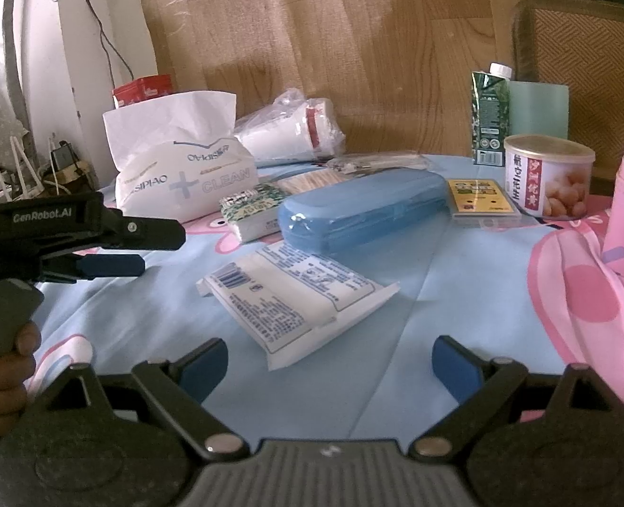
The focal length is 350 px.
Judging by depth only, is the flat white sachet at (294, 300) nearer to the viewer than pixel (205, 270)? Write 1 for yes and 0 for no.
1
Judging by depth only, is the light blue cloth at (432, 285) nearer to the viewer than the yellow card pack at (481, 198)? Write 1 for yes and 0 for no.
1
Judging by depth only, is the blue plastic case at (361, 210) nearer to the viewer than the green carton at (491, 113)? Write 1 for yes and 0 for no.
1
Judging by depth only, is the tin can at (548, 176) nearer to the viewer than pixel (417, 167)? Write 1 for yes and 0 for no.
1
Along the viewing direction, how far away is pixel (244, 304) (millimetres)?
183 millimetres
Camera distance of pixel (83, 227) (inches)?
5.5 inches
